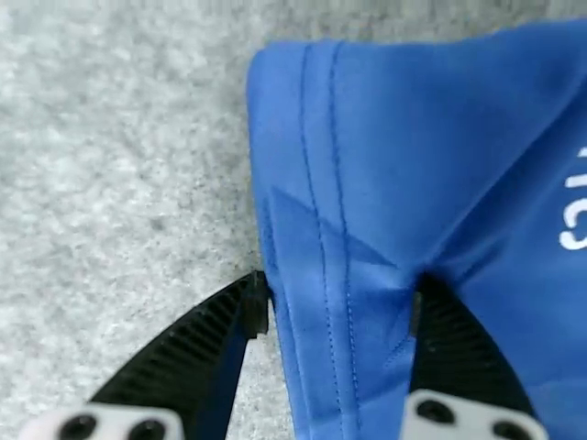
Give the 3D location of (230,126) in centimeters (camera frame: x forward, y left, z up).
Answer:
(9.7, 1.2, 2.1)

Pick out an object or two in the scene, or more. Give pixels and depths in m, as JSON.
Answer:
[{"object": "stitched hem", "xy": [319, 230], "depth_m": 0.105}]

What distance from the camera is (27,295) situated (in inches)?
4.71

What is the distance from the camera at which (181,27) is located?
0.285 ft

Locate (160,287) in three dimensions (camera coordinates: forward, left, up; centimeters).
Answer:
(12.0, 3.5, -2.1)

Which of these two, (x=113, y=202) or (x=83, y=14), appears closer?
(x=83, y=14)

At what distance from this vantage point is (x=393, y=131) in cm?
9.4

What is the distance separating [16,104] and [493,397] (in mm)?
116

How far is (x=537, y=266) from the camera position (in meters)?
0.110

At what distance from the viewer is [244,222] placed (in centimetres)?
11.0

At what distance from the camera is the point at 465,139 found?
0.310 feet

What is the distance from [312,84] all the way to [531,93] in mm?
47

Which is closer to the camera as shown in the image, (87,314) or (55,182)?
(55,182)

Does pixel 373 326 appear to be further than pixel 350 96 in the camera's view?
Yes

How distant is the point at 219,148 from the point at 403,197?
0.046 m

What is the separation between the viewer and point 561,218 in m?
0.103

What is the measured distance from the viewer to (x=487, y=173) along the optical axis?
9.9 cm

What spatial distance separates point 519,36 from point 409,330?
0.075 m
